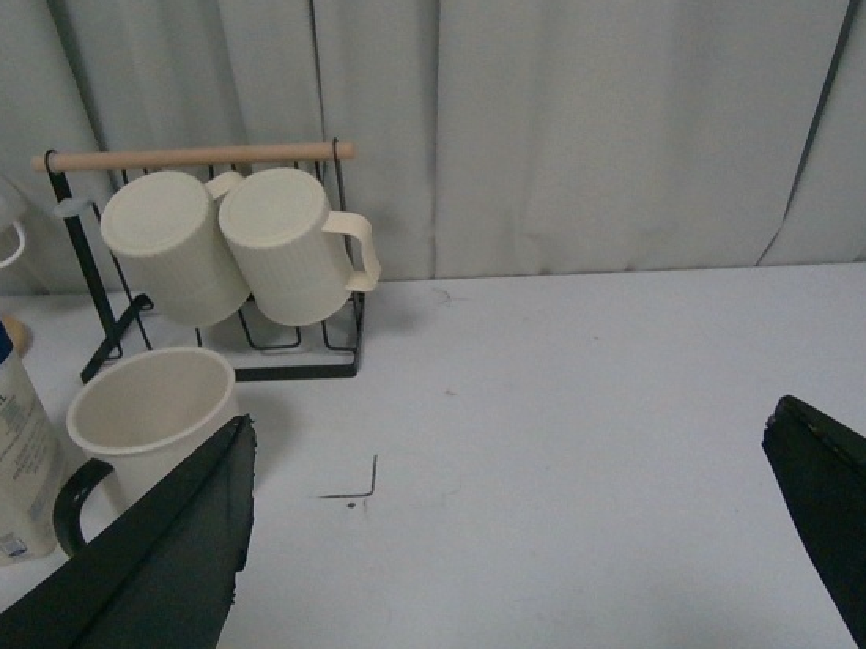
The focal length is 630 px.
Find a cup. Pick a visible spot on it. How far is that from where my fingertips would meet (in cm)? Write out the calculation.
Where the fingertips would meet: at (484, 419), depth ≈ 10.0 cm
Cup: at (282, 230), depth ≈ 41.9 cm
Forward = object depth − fingertip depth = 41.9 − 10.0 = 31.9 cm
Right of the fingertips ≈ -11.0 cm
Down from the fingertips ≈ -5.5 cm
Distance = √(forward² + right² + down²) = √(31.9² + (-11.0)² + (-5.5)²) = 34.2 cm
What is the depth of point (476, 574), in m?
0.36
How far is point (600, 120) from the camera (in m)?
0.54
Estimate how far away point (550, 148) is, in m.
0.56
